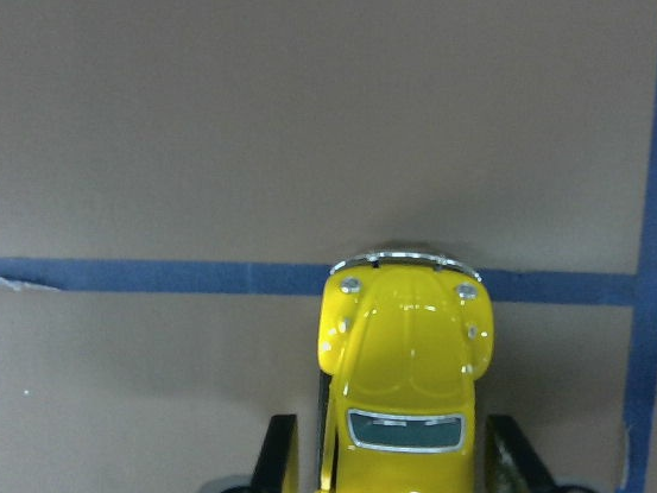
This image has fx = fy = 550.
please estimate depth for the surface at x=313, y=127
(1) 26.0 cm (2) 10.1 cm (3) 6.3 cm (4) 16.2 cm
4
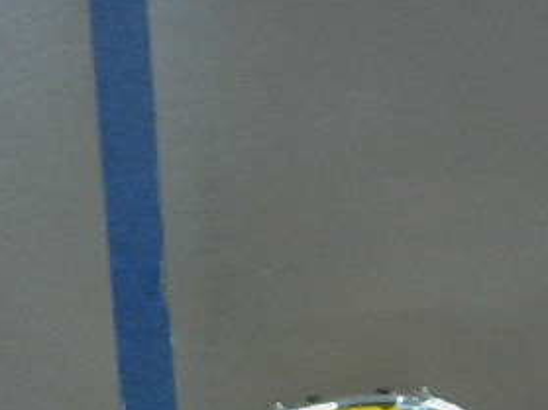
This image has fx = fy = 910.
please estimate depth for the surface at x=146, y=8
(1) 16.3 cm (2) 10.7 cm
1
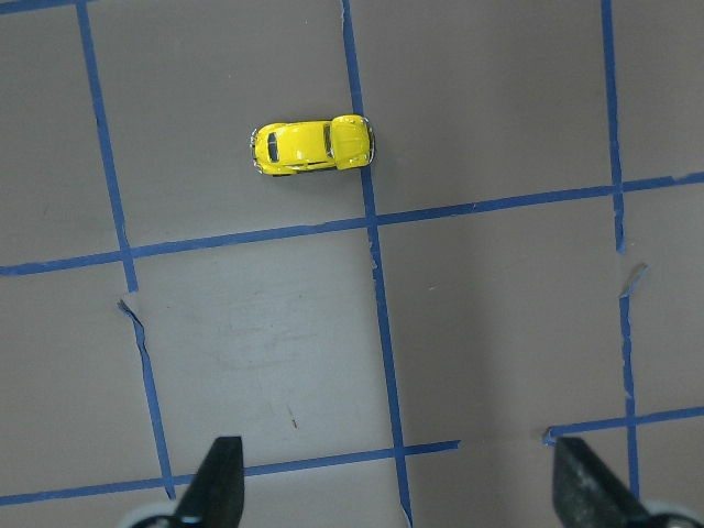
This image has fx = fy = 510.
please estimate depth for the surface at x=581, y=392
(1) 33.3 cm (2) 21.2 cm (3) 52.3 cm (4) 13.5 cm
3
